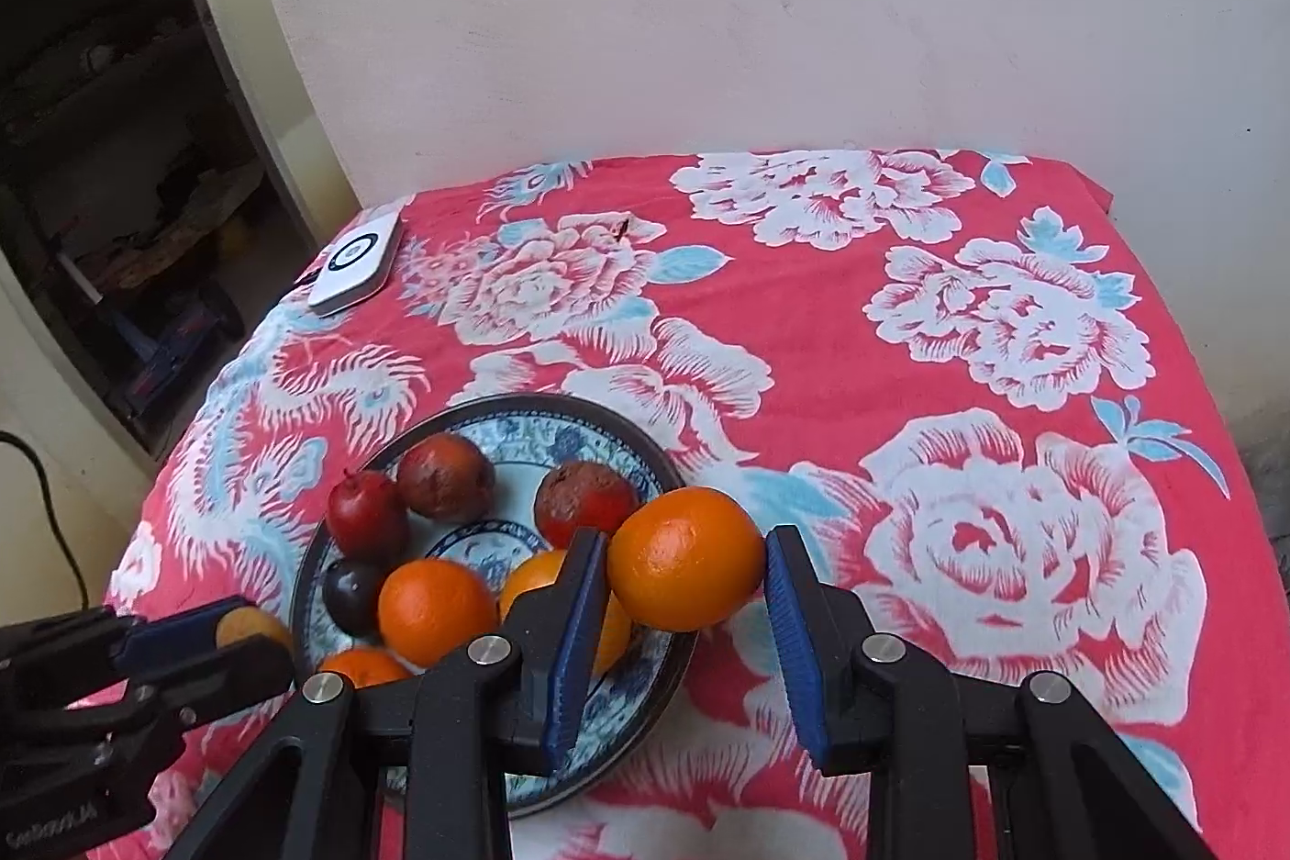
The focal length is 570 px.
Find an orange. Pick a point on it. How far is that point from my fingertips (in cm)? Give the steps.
Where the fingertips would meet: at (695, 554), depth ≈ 12.9 cm
Orange: at (686, 557), depth ≈ 11.0 cm
Forward = object depth - fingertip depth = 11.0 - 12.9 = -1.9 cm
Right of the fingertips ≈ -0.2 cm
Down from the fingertips ≈ -0.5 cm
Total distance = sqrt(forward^2 + right^2 + down^2) = sqrt((-1.9)^2 + (-0.2)^2 + (-0.5)^2) = 2.0 cm
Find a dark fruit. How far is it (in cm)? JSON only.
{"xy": [447, 478], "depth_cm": 16.5}
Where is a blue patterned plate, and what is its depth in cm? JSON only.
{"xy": [528, 432], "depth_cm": 20.0}
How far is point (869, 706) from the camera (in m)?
0.07
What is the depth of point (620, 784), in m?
0.12
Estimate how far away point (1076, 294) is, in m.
0.21
